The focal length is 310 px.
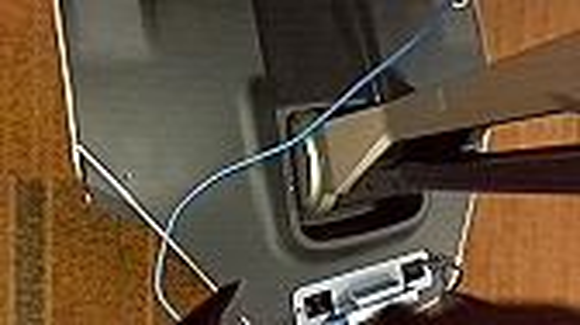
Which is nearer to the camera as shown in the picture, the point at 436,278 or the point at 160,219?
the point at 160,219

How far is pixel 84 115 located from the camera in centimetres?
34.1

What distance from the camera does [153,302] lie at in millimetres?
663

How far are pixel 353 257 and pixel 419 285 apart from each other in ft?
0.386

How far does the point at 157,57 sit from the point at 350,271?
0.367 meters

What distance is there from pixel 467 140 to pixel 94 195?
1.331 feet

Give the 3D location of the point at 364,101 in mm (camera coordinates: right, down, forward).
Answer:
(116, -95, 489)

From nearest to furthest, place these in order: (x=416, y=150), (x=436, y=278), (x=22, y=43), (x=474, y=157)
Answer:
(x=474, y=157)
(x=416, y=150)
(x=436, y=278)
(x=22, y=43)

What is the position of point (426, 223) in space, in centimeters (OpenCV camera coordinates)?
(20.7, 9.2, 47.7)

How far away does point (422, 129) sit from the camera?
0.740 ft

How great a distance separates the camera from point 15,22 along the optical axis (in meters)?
0.555

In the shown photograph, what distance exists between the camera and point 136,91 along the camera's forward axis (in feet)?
1.178

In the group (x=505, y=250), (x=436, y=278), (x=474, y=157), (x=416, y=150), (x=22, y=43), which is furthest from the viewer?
(x=505, y=250)

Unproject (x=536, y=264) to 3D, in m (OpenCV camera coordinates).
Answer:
(0.883, 0.364, 1.120)

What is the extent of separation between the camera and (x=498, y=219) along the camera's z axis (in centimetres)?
105.1

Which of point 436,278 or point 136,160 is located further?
point 436,278

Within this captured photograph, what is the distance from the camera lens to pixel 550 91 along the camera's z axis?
157mm

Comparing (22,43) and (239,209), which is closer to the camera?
(239,209)

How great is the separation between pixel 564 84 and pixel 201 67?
343mm

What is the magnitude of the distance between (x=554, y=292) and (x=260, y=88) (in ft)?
4.584

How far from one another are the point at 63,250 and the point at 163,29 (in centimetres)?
49.6

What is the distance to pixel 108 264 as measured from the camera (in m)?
0.634

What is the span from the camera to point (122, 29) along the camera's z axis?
0.360 meters
